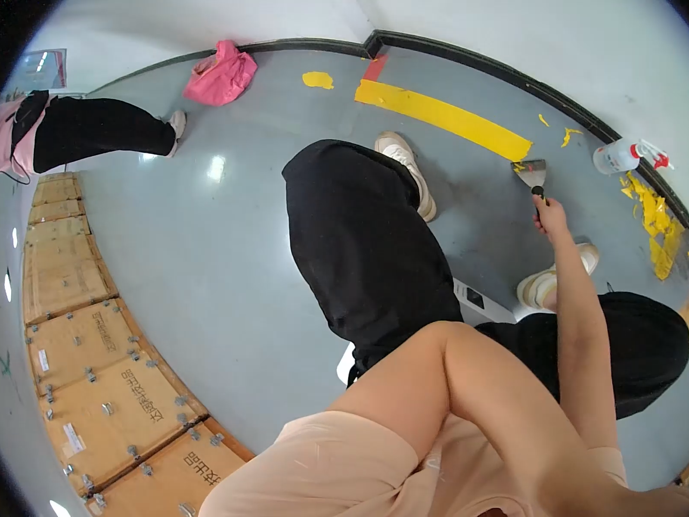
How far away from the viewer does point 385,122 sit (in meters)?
0.65

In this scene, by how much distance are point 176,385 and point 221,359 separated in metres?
0.73

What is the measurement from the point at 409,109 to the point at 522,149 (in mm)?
318

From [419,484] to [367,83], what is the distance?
85.9 centimetres

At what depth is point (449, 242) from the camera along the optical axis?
63.7cm

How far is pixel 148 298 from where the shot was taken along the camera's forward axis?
5.196ft

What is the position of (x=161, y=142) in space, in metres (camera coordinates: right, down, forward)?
(-0.973, -0.620, 1.050)

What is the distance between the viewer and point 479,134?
0.56 meters

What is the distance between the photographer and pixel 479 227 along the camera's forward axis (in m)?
0.60

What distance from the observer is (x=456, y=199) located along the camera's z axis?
0.61 m

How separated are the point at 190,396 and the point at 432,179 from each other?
201.3 cm

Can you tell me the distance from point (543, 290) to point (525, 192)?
0.813 ft

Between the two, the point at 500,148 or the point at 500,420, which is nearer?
the point at 500,420

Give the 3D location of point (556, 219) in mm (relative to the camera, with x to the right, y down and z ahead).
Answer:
(400, -82, 381)

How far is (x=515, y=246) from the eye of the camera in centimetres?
57.2

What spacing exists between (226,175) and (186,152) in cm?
42.9

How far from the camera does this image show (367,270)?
27.4 centimetres

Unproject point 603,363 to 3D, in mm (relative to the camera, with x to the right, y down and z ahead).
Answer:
(310, 122, 180)

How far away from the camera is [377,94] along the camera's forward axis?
2.156 ft
